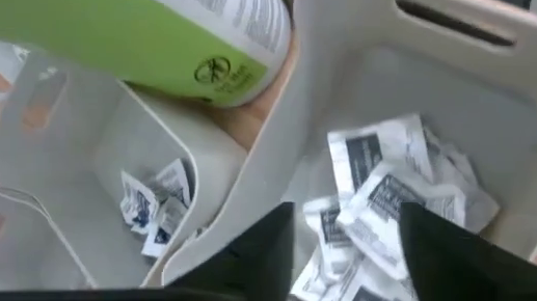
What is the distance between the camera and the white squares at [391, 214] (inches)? 7.5 inches
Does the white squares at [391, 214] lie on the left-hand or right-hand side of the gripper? Right
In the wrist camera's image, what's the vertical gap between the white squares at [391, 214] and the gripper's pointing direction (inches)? Down: 1.6 inches
